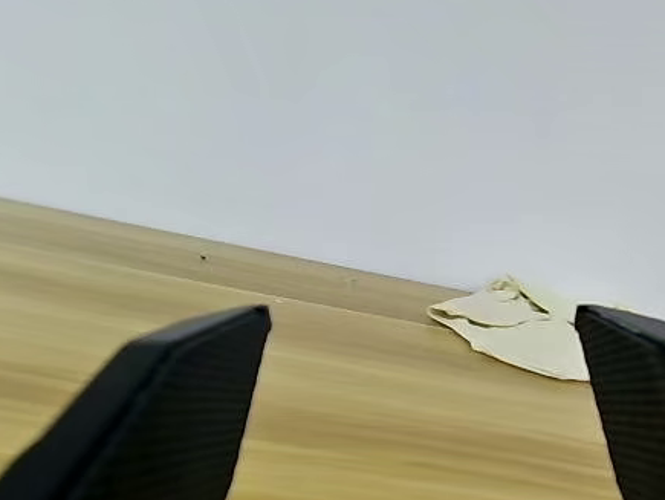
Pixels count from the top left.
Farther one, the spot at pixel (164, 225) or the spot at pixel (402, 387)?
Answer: spot at pixel (164, 225)
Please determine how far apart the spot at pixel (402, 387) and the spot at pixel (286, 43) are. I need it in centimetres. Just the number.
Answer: 42
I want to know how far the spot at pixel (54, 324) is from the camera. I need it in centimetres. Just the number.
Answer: 37
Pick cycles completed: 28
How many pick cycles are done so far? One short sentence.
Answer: 28 pick cycles have been completed.
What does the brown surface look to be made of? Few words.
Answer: Wood or wood-effect laminate
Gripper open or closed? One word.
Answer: Open
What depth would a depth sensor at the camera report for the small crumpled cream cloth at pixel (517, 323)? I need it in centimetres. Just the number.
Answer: 53
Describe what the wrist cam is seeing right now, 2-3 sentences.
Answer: A light wood-grain surface runs up to a plain pale wall or panel, with the edge between them sloping down to the right. A crumpled cream piece of what looks like fabric lies on the right, partly hidden by one of the gripper's fingers. Two black fingers stick into view at the lower left and lower right.
